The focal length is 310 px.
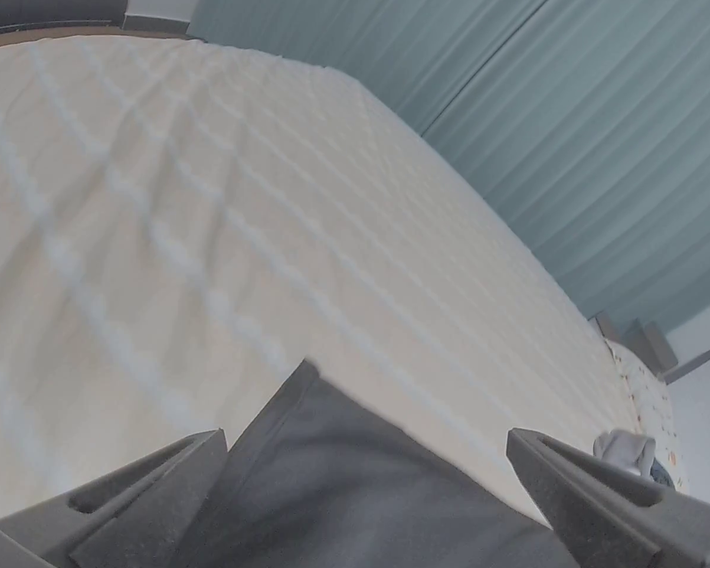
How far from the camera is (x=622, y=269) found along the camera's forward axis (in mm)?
1264

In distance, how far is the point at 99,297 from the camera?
16.6cm

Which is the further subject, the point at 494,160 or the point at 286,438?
the point at 494,160

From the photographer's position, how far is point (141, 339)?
0.171m

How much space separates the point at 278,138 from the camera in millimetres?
428

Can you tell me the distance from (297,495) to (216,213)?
241 millimetres

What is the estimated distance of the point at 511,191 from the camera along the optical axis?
132.6 centimetres

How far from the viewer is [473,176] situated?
53.78 inches

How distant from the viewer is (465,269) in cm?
55.2

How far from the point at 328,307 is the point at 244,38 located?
2139 mm

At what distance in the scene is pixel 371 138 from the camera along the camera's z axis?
27.28 inches

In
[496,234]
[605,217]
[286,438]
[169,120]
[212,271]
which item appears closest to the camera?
[286,438]

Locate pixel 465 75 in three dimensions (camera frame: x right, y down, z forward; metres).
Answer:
(0.495, -0.947, 1.183)

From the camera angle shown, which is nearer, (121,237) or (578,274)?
(121,237)

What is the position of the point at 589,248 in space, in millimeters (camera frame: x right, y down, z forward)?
(1168, -182, 1291)

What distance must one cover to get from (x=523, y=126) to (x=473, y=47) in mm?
423

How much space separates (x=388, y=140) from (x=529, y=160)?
0.874m

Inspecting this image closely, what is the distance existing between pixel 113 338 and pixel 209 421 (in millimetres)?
81

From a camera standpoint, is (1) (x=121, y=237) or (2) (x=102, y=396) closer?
(2) (x=102, y=396)

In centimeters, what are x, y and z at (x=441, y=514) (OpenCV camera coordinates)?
(7.0, 19.1, 21.1)

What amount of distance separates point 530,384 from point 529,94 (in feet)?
4.241

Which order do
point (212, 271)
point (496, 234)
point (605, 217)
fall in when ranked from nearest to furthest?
point (212, 271)
point (496, 234)
point (605, 217)

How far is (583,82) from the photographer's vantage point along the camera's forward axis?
98.2 centimetres
